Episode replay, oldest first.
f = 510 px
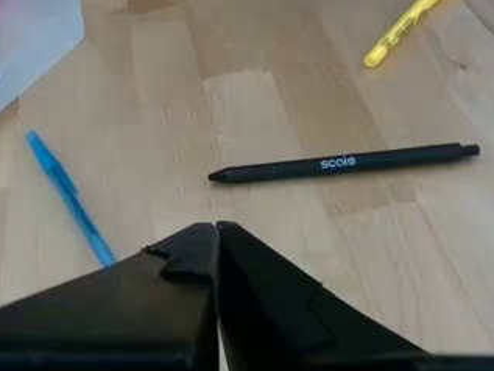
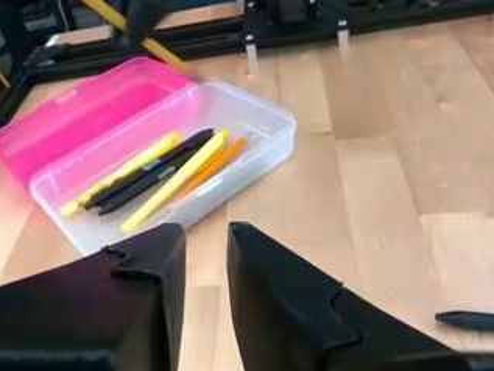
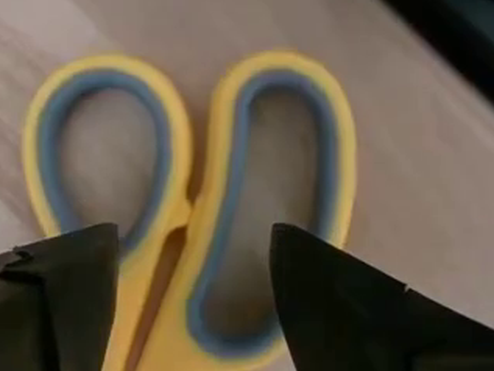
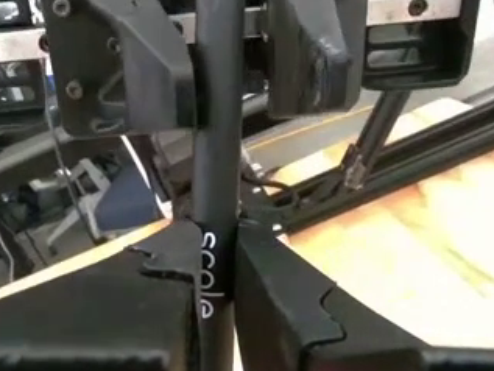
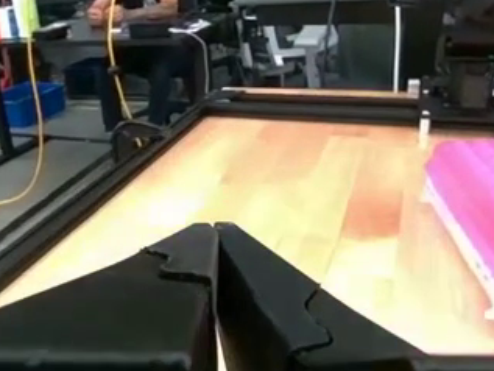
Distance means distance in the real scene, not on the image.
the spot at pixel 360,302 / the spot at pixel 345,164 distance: 260 millimetres
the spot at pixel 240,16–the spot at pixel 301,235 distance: 805 millimetres
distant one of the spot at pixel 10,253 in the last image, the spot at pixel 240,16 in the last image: the spot at pixel 240,16 in the last image
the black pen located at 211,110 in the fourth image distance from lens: 106 millimetres
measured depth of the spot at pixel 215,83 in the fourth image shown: 106 millimetres
